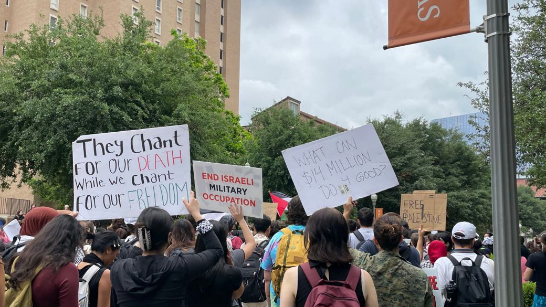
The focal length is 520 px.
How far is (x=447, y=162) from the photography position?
4767 centimetres

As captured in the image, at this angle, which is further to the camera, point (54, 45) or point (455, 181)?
point (455, 181)

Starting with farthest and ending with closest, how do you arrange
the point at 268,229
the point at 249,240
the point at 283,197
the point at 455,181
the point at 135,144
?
the point at 455,181 → the point at 283,197 → the point at 268,229 → the point at 135,144 → the point at 249,240

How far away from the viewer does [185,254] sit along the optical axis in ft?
12.6

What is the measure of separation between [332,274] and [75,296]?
186cm

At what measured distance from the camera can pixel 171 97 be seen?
79.5 ft

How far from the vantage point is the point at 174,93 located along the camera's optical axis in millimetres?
24136

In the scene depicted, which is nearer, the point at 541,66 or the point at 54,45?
the point at 541,66

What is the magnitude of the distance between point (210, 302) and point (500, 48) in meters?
3.08

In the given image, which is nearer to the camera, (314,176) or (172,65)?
(314,176)

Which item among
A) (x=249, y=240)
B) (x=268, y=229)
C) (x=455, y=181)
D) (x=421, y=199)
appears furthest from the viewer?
(x=455, y=181)

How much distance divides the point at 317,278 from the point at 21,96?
2238 cm

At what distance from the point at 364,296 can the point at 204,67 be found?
116ft

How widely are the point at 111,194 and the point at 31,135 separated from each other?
56.7ft

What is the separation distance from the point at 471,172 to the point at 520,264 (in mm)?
46807

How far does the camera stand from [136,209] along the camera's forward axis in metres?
6.15

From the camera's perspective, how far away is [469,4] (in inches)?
151

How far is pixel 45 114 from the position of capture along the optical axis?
20.4 meters

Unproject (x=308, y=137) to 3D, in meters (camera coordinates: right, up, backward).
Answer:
(2.60, 1.16, -38.70)

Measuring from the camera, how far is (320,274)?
11.4 ft

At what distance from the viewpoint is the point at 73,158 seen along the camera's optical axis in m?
6.36

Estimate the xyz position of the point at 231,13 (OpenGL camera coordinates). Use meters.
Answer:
(-5.86, 19.64, -72.96)

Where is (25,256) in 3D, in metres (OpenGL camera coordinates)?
(-1.80, -0.76, -3.77)
